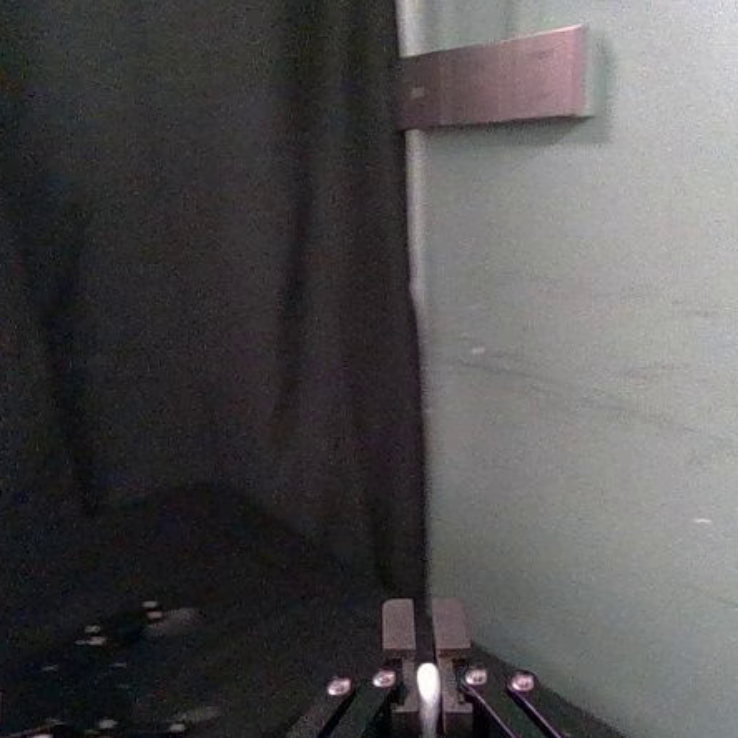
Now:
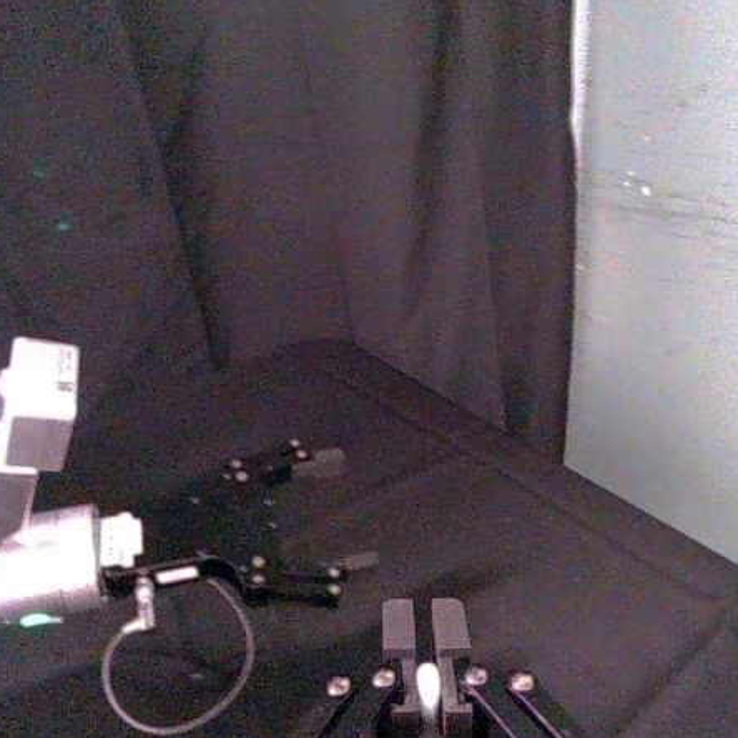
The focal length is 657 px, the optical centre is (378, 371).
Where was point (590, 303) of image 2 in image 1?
[441, 442]
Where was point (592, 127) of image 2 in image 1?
[432, 296]
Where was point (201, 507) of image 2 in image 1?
[57, 675]
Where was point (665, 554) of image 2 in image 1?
hidden
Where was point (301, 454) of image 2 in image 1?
[155, 615]
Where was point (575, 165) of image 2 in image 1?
[419, 326]
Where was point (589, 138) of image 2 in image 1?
[429, 305]
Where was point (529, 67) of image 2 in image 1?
[378, 245]
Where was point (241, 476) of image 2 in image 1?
[97, 640]
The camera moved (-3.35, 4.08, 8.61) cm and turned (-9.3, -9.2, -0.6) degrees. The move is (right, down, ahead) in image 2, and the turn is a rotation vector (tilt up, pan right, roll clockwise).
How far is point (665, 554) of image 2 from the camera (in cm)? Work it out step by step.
Same point in image 1: hidden, so can't triangulate
Depth ≈ 49.4 cm
